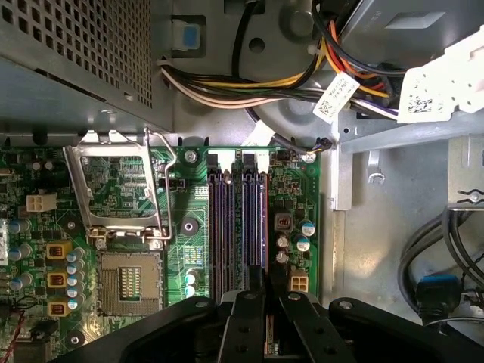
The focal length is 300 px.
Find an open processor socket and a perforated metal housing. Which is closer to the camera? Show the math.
Open processor socket: pixel (129, 283), depth ≈ 18.8 cm
Perforated metal housing: pixel (76, 46), depth ≈ 8.7 cm
Compare the depths: 8.7 < 18.8
Closer to the camera: perforated metal housing
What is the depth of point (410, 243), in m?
0.196
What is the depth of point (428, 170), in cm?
19.7
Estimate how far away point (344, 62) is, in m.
0.145
